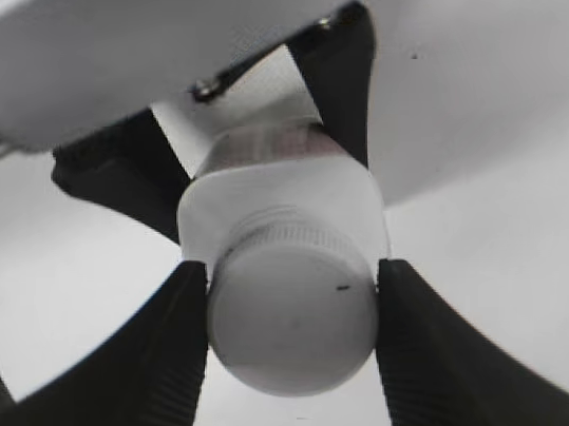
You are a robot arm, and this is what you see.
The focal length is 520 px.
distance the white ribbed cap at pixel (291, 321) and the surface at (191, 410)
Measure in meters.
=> 0.026 metres
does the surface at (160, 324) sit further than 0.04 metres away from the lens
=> Yes
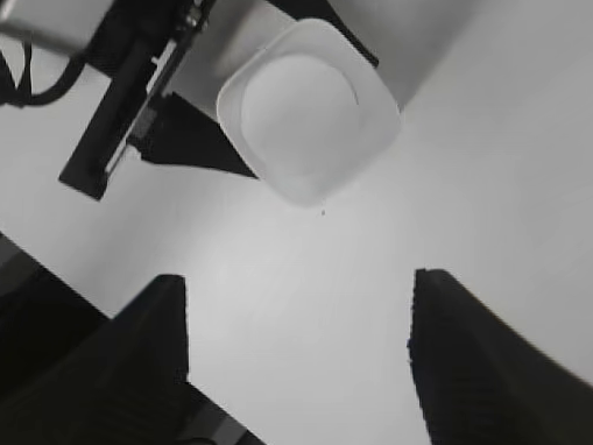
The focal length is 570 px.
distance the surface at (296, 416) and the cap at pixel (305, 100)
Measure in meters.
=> 0.218 metres
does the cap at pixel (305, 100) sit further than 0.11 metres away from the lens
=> Yes
